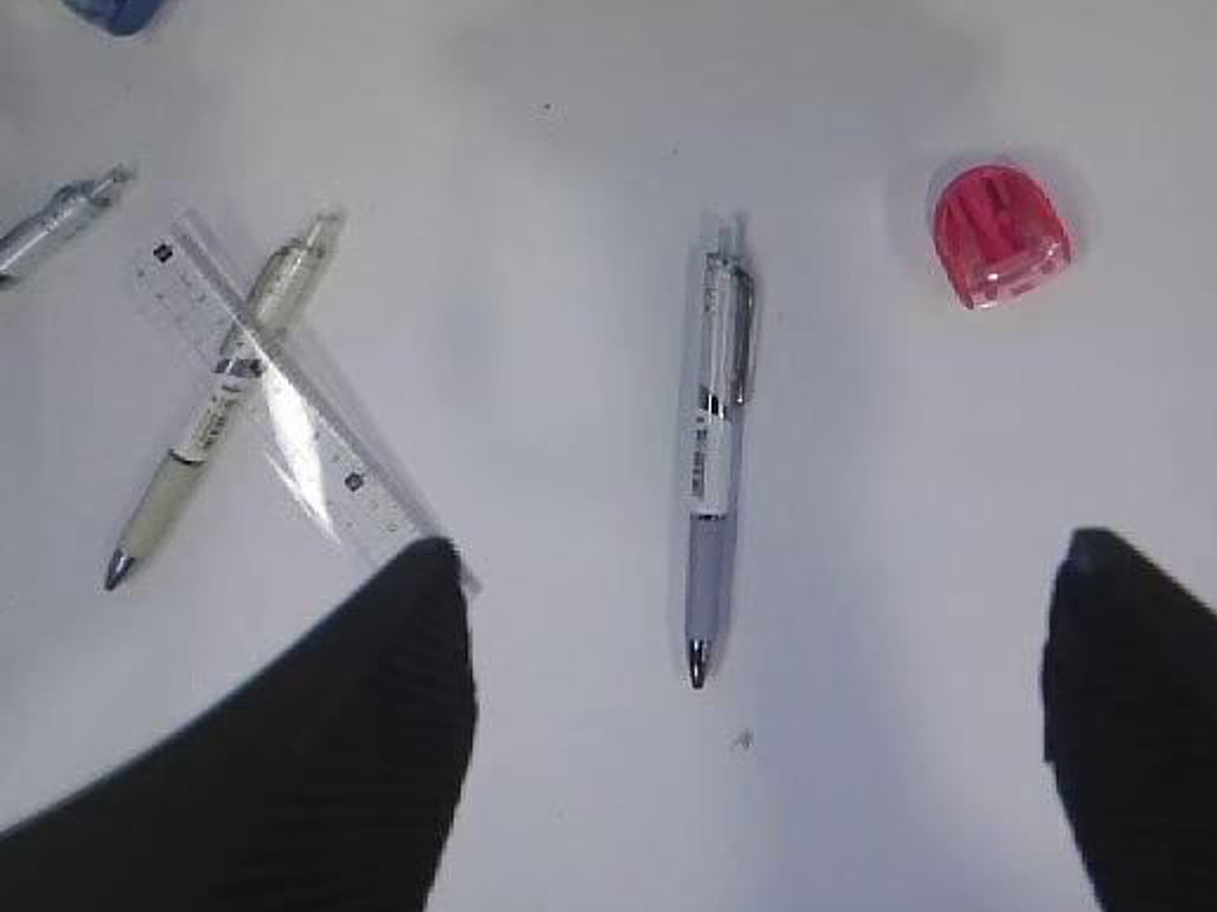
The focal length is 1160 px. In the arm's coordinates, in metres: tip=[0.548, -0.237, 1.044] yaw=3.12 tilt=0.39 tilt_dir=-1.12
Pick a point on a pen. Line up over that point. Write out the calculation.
Pen: pixel (714, 443)
Going straight down, the gripper lands at: (882, 337)
Gap right in the picture ≈ -0.052 m
Gap up in the picture ≈ -0.033 m
Picture right, in the arm's axes = (cos(yaw), sin(yaw)) = (cos(3.12), sin(3.12)) = (-1.000, 0.022)
Picture up, in the arm's axes = (-sin(yaw), cos(yaw)) = (-0.022, -1.000)
Move = gap right × picture right + gap up × picture up = -0.052 × (-1.000, 0.022) + (-0.033) × (-0.022, -1.000) = (0.053, 0.032) m
Goal = tip + move = (0.548, -0.237) + (0.053, 0.032) = (0.601, -0.205) m
Length of the move = √(0.053² + 0.032²) = 0.062 m
Already lined up (within 0.02 m)? 0.062 ≥ 0.02, so no
